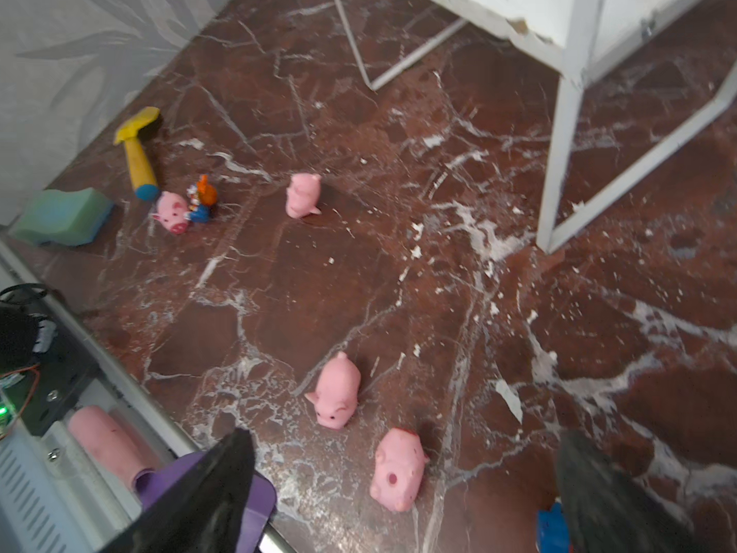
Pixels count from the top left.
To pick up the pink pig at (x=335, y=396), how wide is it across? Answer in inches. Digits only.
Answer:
1.3
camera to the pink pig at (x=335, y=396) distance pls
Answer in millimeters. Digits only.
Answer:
250
